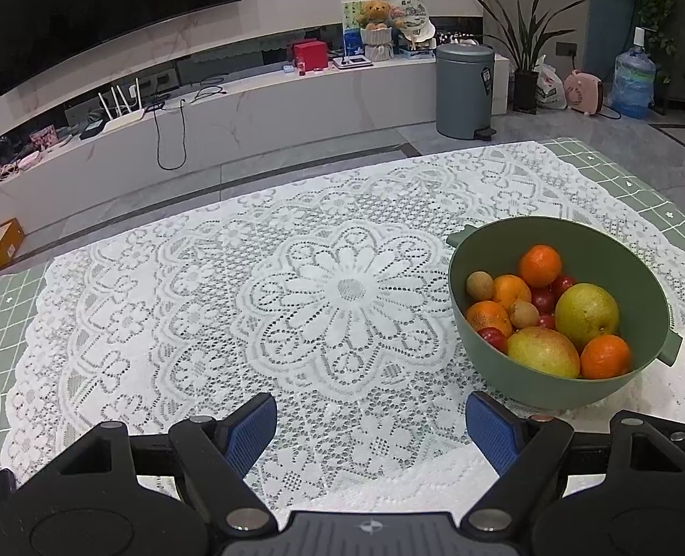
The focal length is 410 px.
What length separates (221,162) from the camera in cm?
170.6

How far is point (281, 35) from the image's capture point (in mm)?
1680

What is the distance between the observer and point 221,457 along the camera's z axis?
77mm

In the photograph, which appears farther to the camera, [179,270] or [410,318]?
[179,270]

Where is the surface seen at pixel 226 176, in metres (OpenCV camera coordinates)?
(-0.480, -0.418, 1.624)

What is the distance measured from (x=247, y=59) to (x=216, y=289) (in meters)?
1.671

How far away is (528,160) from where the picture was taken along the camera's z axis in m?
0.631

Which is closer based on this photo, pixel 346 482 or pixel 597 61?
pixel 346 482

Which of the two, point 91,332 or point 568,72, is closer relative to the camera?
point 91,332

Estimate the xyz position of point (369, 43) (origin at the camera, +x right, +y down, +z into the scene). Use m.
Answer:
(0.107, -1.080, 1.679)

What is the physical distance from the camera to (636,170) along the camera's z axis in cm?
140.8

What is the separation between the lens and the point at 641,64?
169.5 cm

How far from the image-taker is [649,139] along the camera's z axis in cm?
165.6

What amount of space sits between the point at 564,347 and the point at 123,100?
194.7cm

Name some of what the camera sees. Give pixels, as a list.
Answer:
- green grid mat (3, 330)

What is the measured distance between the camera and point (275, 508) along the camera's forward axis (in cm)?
27.3

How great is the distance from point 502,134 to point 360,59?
28.69 inches

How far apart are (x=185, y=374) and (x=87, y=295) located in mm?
244
